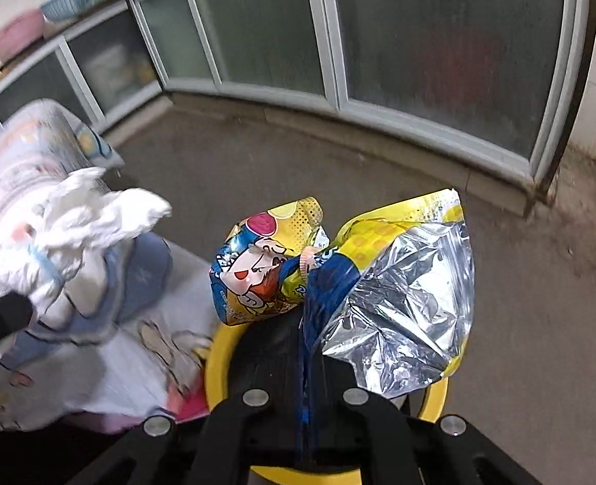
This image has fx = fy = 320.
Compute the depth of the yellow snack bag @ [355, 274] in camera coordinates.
Roughly 97 millimetres from the viewpoint.
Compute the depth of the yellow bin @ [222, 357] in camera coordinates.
Roughly 349 millimetres from the viewpoint.
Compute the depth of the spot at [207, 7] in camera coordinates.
Roughly 879 millimetres from the viewpoint.
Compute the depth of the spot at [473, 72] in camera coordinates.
Roughly 552 millimetres from the viewpoint.
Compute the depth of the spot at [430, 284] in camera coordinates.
Roughly 115 millimetres from the viewpoint.
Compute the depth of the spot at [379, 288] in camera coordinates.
Roughly 104 millimetres from the viewpoint.
